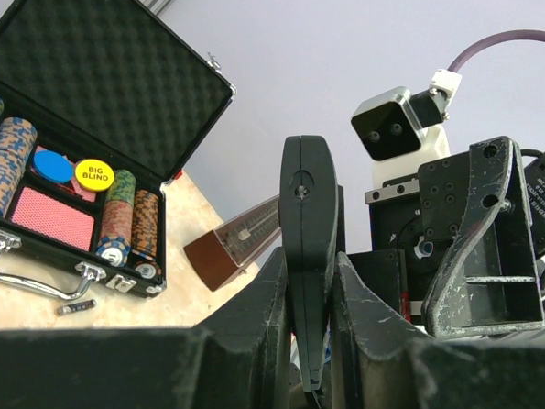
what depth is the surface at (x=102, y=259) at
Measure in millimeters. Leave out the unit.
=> 490
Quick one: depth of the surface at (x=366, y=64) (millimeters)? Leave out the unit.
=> 771
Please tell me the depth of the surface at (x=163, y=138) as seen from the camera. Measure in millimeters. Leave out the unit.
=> 672
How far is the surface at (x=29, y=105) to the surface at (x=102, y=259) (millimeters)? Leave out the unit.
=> 246
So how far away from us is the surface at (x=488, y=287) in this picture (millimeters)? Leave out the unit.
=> 181
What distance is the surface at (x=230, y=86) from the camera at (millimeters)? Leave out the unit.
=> 676
